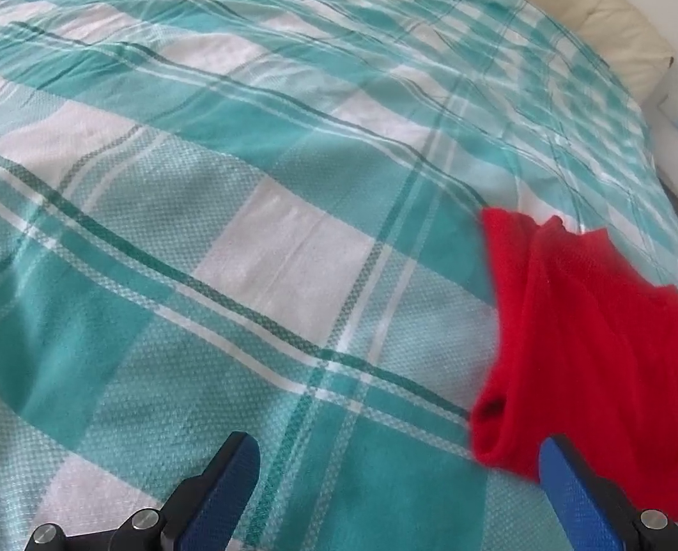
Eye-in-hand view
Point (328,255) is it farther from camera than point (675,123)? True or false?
False
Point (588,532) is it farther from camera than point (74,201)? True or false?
False
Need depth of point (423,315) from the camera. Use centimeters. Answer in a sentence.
Point (423,315) lies at roughly 21.3 cm from the camera.
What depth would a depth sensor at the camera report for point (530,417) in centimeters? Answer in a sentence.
Point (530,417) lies at roughly 18.6 cm from the camera.
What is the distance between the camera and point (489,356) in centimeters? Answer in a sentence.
The distance between the lens and point (489,356) is 21.3 cm.
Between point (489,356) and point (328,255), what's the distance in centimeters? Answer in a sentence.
The segment joining point (489,356) and point (328,255) has a length of 10.8 cm.
